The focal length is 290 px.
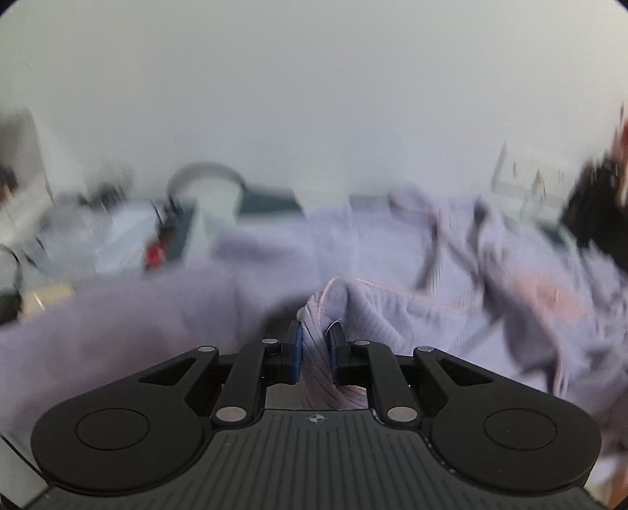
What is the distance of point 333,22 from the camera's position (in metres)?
0.327

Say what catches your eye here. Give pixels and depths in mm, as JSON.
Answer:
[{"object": "lilac ribbed garment", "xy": [392, 251], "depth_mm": 376}]

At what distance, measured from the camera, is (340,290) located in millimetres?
159

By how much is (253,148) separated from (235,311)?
0.293 meters

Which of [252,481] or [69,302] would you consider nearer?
[252,481]

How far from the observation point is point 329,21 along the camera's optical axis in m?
0.326

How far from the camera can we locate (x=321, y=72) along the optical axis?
378 mm

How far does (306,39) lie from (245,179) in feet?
0.818

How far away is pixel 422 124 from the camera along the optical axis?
17.37 inches

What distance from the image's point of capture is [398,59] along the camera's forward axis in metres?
0.369

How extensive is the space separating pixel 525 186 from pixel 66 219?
910 mm

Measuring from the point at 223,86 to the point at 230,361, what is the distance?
1.373 feet

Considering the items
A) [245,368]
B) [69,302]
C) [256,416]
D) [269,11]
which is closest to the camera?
[256,416]

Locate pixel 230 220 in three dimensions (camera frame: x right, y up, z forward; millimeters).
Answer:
(-126, 56, 422)

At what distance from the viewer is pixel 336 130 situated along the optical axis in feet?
1.440

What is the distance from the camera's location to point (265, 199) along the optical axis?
46.8 cm

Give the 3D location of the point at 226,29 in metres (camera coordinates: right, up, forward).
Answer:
(-0.129, 0.330, 0.314)

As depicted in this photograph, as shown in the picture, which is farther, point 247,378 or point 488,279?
point 488,279
